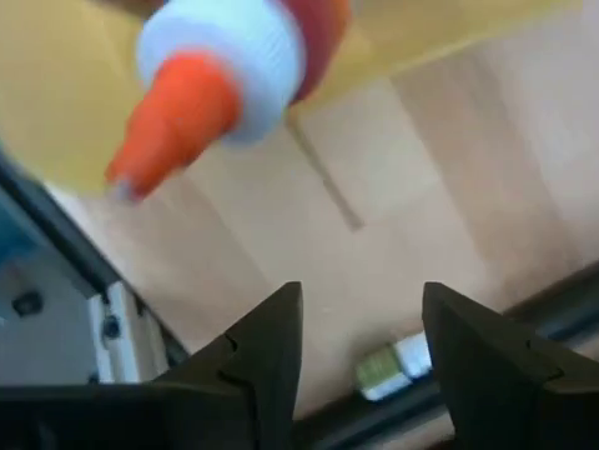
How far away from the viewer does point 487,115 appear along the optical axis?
0.518 ft

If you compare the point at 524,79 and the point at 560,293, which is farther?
the point at 560,293

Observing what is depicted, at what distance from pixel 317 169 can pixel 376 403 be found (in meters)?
0.11

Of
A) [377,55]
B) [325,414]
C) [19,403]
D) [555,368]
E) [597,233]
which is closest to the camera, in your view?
[19,403]

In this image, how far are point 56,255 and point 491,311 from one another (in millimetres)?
176

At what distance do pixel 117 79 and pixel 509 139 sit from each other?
15.7 centimetres

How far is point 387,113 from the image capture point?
15.9cm

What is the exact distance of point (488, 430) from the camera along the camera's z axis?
7.1cm

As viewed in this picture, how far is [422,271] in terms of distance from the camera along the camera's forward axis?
7.15 inches

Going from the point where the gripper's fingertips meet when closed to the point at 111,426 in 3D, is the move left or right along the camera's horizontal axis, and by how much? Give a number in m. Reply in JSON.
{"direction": "left", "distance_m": 0.034}

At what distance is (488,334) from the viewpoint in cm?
7.2

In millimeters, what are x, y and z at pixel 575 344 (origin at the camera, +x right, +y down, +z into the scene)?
(125, 54, 174)

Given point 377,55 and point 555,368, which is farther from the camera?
point 377,55

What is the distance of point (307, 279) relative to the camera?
7.27 inches

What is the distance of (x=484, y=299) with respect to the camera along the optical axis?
18.5 cm

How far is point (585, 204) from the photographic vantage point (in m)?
0.17

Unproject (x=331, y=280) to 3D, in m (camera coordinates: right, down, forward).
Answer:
(0.015, 0.025, 0.184)

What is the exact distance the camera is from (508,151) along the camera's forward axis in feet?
0.53

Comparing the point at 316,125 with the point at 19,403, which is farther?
the point at 316,125

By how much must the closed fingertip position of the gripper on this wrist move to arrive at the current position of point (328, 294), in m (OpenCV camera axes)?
(-0.004, 0.013, 0.079)

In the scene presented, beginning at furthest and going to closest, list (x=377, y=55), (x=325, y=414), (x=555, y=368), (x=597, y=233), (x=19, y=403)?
(x=325, y=414), (x=597, y=233), (x=377, y=55), (x=555, y=368), (x=19, y=403)

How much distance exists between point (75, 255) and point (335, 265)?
0.373 feet

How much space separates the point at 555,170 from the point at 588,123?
22 mm

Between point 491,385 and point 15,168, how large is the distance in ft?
0.62

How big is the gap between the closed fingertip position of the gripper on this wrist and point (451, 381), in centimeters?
3.1

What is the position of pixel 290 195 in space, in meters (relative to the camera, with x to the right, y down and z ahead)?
(-0.004, -0.012, 0.172)

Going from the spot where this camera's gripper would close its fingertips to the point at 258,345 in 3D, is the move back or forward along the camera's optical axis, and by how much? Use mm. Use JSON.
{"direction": "back", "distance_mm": 38}
